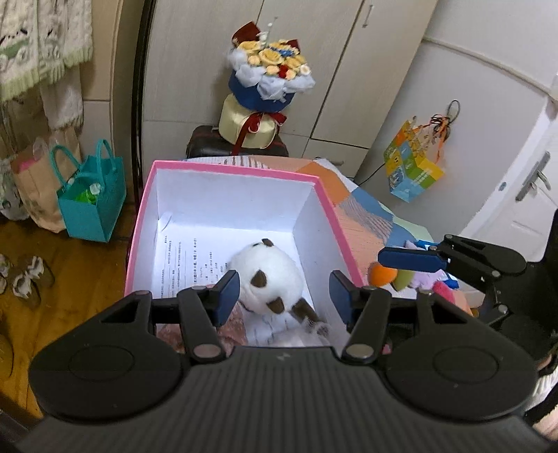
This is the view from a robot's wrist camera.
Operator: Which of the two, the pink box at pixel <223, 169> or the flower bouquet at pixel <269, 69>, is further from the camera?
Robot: The flower bouquet, it's more distant.
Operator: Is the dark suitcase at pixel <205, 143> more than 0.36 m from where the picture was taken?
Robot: yes
